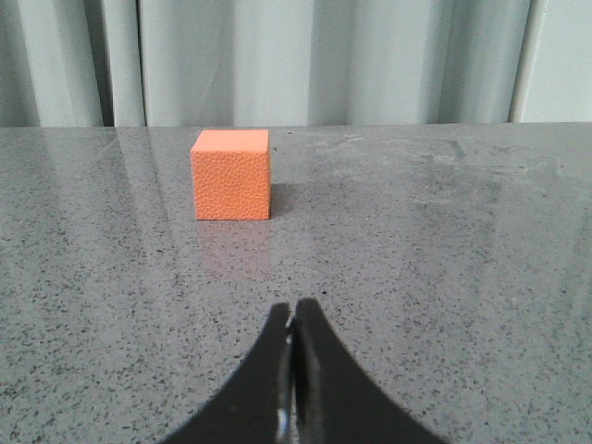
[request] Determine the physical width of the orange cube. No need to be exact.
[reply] About 60 mm
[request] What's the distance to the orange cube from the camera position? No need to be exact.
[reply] About 353 mm
